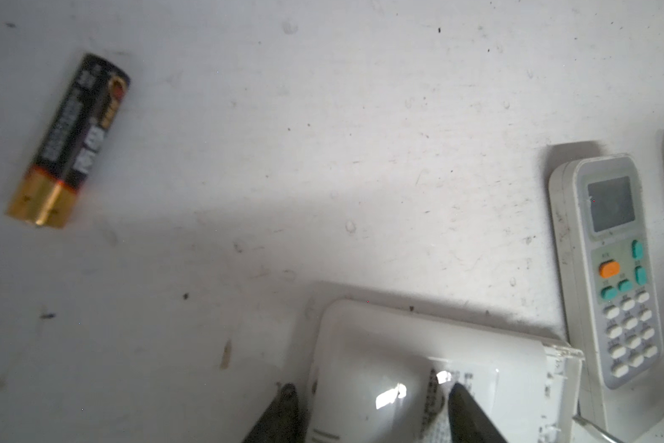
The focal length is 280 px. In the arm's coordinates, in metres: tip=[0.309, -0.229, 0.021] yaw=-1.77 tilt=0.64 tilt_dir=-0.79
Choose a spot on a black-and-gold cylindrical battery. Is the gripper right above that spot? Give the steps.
Black-and-gold cylindrical battery: at (68, 140)
Going straight down, the gripper lands at: (368, 398)
Offset right in the image ≈ -0.080 m
Offset up in the image ≈ 0.072 m
Image right, in the arm's axes = (cos(yaw), sin(yaw)) = (cos(-1.77), sin(-1.77)) = (-0.198, -0.980)
Image up, in the arm's axes = (-sin(yaw), cos(yaw)) = (0.980, -0.198)
Move = offset right × image right + offset up × image up = -0.080 × (-0.198, -0.980) + 0.072 × (0.980, -0.198) = (0.086, 0.064) m
New position = tip + move = (0.309, -0.229) + (0.086, 0.064) = (0.395, -0.165) m
Length of the move = √(0.086² + 0.064²) = 0.107 m
Lined up (within 0.02 m)? 0.107 ≥ 0.02, so no
